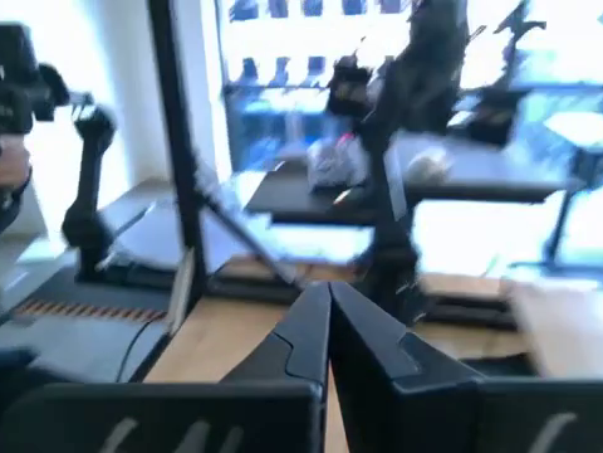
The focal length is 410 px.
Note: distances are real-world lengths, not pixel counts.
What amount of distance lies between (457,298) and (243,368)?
734 millimetres

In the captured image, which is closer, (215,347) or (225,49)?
(215,347)

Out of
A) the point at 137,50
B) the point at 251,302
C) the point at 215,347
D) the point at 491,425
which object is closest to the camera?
the point at 491,425

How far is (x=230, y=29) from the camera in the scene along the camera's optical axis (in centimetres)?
300.5

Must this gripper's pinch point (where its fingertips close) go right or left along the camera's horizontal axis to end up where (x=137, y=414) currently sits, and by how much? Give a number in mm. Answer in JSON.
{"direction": "left", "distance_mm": 23}

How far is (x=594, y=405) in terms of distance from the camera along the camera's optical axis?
3.6 cm

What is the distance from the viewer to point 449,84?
37.9cm

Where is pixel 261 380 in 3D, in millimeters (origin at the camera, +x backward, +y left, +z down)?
(-58, 6, 22)

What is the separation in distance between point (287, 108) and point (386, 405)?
3305mm

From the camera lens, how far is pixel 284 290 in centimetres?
77.9

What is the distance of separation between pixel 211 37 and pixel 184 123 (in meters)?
2.773

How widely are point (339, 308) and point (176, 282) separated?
2.413 ft

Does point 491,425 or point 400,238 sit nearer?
point 491,425

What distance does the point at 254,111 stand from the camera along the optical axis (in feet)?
10.768

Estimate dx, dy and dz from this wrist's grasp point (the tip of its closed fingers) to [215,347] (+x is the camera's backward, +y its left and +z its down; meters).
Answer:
(-0.555, 0.150, 0.180)

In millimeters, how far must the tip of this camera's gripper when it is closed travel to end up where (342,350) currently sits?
24

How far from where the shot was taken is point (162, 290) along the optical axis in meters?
0.808

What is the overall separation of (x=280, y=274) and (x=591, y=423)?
0.720 m

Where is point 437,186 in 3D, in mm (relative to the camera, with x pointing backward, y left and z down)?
(-966, -321, -93)

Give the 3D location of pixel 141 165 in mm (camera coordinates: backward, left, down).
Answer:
(-3463, 1377, -524)

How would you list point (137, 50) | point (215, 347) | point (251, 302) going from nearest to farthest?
point (215, 347) → point (251, 302) → point (137, 50)

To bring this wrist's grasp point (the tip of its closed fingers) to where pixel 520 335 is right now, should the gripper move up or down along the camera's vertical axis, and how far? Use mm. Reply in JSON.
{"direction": "down", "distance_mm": 161}

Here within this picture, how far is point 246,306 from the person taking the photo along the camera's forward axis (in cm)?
76.3

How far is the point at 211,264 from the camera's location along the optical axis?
2.572 feet

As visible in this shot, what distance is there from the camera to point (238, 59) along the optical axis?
3111 millimetres

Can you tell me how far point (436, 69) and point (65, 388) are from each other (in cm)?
40.8

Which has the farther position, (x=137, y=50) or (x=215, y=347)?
(x=137, y=50)
